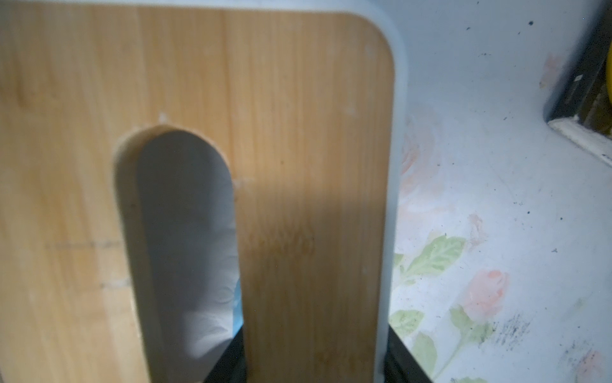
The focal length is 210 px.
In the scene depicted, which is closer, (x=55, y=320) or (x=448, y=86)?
(x=55, y=320)

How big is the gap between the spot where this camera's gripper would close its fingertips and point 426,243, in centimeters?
13.6

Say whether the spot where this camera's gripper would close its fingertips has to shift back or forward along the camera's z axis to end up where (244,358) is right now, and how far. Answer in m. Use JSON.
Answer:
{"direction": "back", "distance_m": 0.027}

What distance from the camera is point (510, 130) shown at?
0.589ft

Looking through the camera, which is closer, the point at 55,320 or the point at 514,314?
the point at 55,320

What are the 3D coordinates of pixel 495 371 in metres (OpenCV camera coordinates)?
(0.184, 0.159, 0.210)

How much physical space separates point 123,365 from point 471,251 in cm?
23.7

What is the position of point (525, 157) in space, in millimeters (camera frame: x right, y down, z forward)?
(186, -32, 184)

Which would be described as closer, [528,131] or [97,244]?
[97,244]

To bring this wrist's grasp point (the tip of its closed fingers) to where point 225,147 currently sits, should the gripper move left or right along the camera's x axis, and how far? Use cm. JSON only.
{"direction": "left", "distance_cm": 2.4}

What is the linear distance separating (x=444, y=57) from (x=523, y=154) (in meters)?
0.104

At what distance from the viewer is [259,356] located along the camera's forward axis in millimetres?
65

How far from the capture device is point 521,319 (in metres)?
0.206

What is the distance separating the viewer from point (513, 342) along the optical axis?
20.8 cm

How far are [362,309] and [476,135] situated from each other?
18.4 centimetres

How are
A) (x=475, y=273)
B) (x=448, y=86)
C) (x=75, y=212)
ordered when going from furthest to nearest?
(x=475, y=273) → (x=448, y=86) → (x=75, y=212)

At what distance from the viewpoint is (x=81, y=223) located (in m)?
0.062

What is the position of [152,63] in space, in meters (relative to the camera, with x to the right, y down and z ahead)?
(-0.041, -0.033, 0.056)

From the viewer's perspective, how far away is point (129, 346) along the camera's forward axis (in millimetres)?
69

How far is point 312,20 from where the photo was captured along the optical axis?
5.5cm

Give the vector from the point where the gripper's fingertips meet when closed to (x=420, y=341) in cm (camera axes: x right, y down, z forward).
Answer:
(10.2, 7.2, 10.2)

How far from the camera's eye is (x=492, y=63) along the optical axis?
17.1 cm

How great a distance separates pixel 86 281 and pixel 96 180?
2.9 cm

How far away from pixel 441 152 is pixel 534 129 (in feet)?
0.279

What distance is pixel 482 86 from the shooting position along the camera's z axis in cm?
17.2

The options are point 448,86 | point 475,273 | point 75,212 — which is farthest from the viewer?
point 475,273

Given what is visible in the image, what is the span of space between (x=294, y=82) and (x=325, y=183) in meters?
0.027
